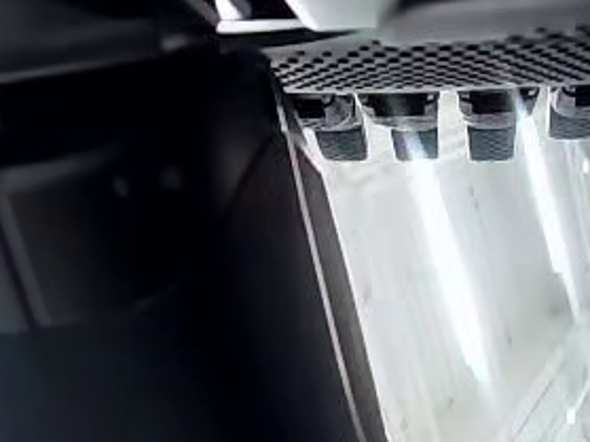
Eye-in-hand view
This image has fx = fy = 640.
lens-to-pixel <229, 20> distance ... 0.073 m
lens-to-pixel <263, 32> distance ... 0.077 m
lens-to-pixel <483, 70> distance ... 0.098 m
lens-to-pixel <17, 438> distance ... 0.056 m
